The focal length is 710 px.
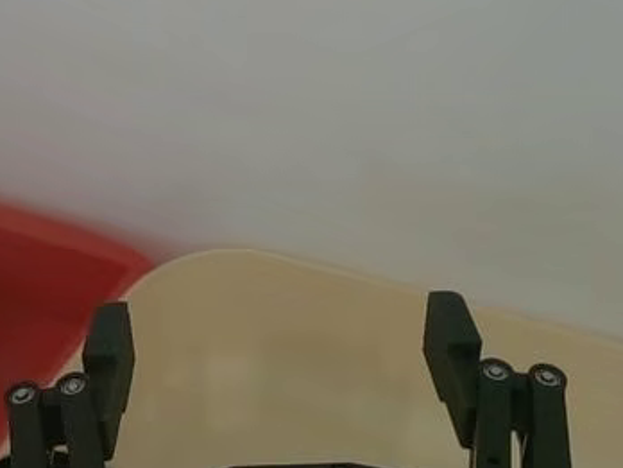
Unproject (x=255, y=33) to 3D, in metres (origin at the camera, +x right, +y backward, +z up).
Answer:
(-0.023, -0.277, 0.081)

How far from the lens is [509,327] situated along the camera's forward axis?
1.048 feet

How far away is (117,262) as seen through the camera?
345mm

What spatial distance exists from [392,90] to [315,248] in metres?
0.099

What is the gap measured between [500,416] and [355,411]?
21.9cm

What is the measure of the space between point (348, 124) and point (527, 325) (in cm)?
11.6

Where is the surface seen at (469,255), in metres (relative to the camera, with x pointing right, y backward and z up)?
(0.068, -0.313, -0.009)

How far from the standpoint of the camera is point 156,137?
33.5cm

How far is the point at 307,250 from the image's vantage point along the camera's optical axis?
1.139 feet

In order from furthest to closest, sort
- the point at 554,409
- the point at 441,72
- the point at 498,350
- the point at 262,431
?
the point at 262,431 > the point at 498,350 > the point at 441,72 > the point at 554,409

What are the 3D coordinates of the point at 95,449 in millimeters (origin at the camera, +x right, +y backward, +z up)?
(-41, -134, -40)

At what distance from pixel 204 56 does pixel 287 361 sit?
0.164 meters

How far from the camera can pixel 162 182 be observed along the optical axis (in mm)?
353

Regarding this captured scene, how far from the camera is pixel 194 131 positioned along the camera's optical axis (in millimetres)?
324

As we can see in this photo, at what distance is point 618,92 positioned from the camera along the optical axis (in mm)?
243

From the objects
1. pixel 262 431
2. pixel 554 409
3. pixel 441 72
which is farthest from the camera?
pixel 262 431

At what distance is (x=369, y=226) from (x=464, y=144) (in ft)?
0.213

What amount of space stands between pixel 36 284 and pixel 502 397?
300 mm

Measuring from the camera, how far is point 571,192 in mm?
276

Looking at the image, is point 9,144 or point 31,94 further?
point 9,144

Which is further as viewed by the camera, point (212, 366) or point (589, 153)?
point (212, 366)

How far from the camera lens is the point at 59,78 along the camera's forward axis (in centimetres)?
33.0

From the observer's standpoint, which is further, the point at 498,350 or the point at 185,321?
the point at 185,321
